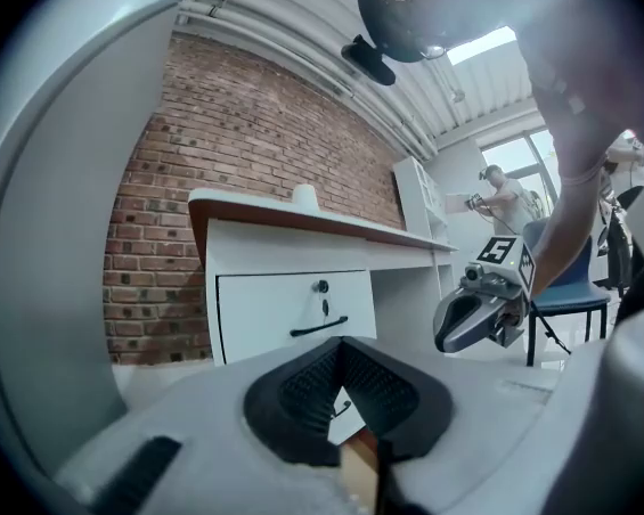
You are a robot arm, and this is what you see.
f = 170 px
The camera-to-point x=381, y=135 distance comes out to 1959 millimetres.
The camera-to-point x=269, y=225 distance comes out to 269 millimetres.
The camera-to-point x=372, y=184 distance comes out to 1518 millimetres.
